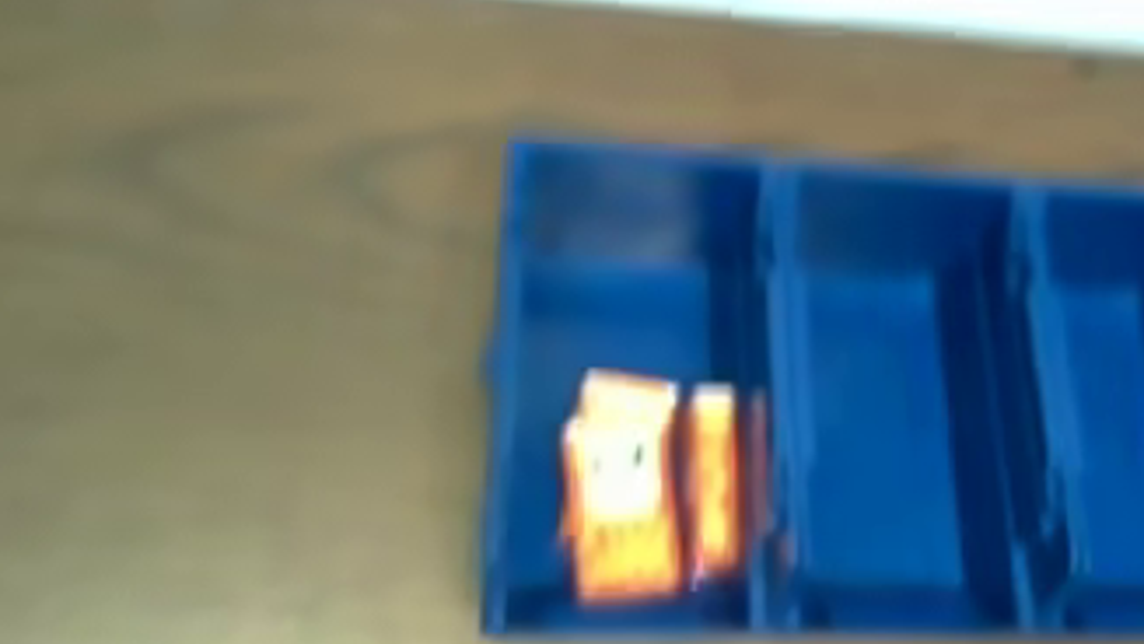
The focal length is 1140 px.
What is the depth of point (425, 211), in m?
0.47
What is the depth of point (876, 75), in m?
0.55
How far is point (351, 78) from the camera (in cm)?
49.1
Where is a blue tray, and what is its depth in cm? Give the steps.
Location: (998, 341)
Endpoints: (905, 630), (908, 172)
Span in the image = √((908 − 905)² + (630 − 172)²) = 458 px
Actual span ≈ 17.4 cm
Depth = focal length × actual span / span in the image = 1140 × 17.4 / 458 = 43.3 cm
